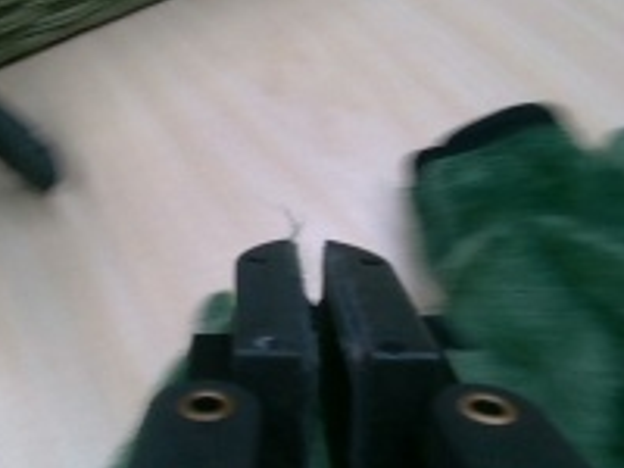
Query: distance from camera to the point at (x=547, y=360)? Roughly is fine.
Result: 15 cm
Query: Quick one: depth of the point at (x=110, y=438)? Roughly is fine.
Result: 19 cm
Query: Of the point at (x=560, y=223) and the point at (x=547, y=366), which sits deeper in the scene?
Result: the point at (x=560, y=223)
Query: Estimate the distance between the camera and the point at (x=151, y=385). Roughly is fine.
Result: 20 cm
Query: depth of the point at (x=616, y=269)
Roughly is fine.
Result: 17 cm
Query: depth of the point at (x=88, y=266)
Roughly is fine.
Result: 23 cm
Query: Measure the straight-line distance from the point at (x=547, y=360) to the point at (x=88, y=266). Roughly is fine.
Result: 15 cm
